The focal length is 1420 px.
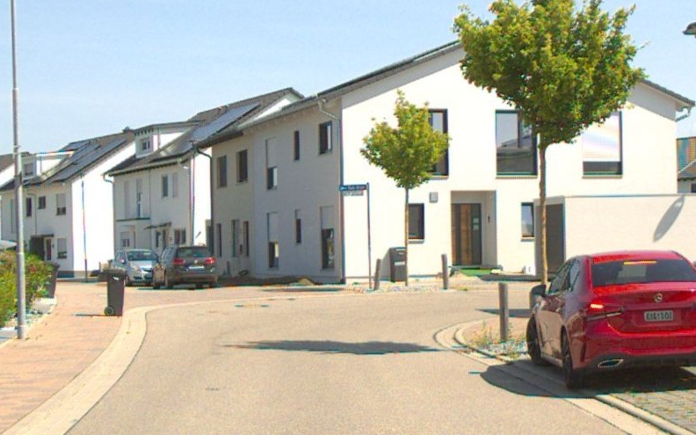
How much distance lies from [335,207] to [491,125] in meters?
6.15

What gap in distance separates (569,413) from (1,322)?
13926 millimetres

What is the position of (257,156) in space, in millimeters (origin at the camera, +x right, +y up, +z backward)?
(-3757, 2355, -58375)

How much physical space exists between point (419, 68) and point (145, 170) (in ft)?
109

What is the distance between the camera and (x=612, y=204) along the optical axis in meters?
45.0

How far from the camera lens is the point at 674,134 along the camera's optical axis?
51.9 metres

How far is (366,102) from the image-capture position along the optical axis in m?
48.1

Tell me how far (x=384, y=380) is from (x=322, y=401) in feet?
7.35

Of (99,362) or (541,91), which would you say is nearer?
(99,362)

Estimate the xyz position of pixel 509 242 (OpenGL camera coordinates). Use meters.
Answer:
(5.64, -0.85, -49.61)

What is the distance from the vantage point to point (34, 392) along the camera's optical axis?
14.6 m

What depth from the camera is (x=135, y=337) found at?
23.8 m

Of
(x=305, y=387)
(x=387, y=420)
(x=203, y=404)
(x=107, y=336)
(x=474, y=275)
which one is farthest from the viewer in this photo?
(x=474, y=275)

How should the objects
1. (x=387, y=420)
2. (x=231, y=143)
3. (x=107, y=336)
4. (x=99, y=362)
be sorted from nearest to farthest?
(x=387, y=420)
(x=99, y=362)
(x=107, y=336)
(x=231, y=143)

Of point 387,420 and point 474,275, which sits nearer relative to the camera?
point 387,420

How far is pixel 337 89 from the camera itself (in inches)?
2249

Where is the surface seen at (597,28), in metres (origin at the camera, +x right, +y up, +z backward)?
(3.60, 2.60, -20.61)

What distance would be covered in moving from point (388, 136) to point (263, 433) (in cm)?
2821

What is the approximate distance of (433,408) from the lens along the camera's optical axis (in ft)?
45.2

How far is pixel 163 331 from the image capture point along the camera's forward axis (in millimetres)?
25101

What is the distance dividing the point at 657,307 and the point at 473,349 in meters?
7.03

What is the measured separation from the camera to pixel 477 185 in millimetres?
49380
